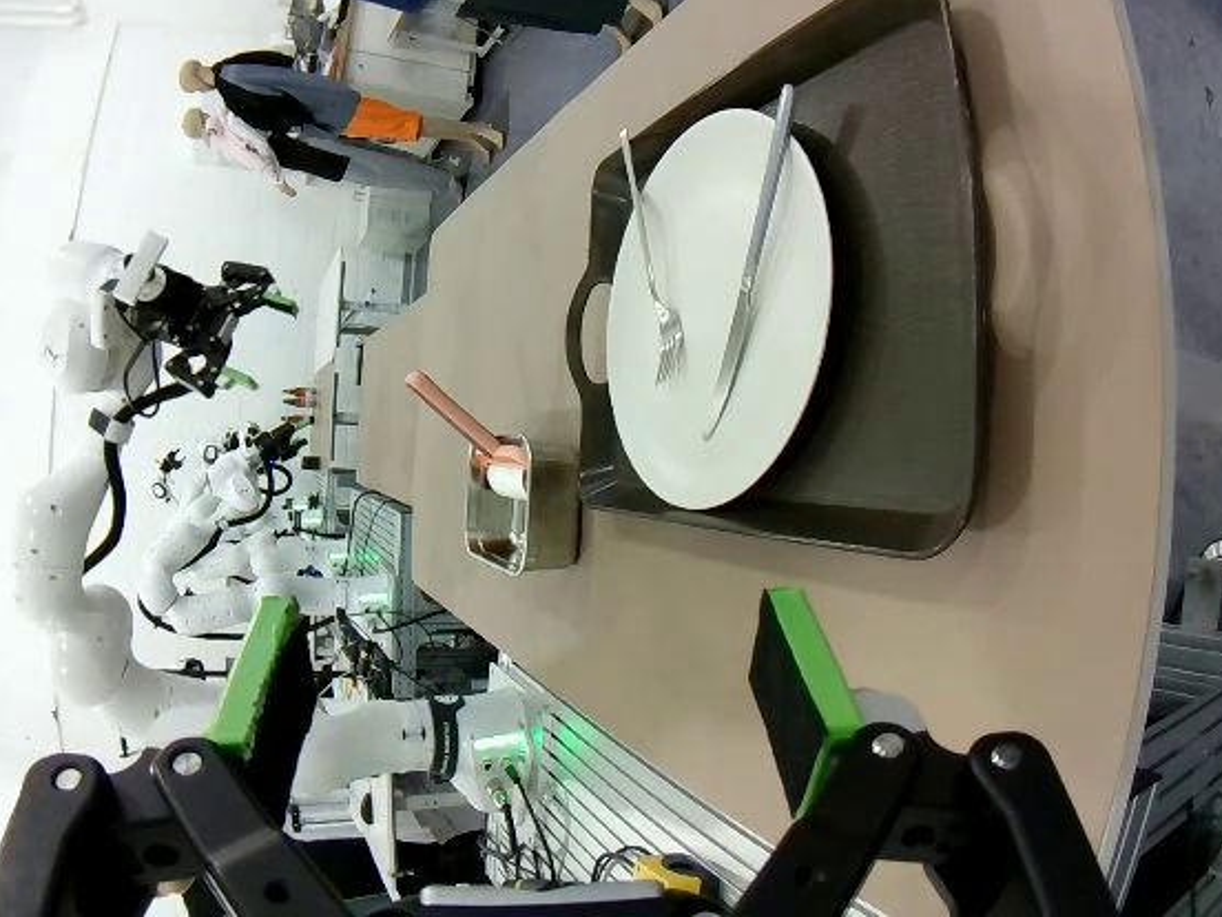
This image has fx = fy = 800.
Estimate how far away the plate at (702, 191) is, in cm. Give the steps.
Actual size: about 25.6 cm
Opposite edges: (688, 508), (749, 112)
Apparent size = sqrt((749 - 688)^2 + (508 - 112)^2) = 401 px
Distance = focal length * actual size / apparent size = 800 * 25.6 / 401 = 51.1 cm
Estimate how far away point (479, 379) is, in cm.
103.4
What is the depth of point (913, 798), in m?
0.089
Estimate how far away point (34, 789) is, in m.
0.080
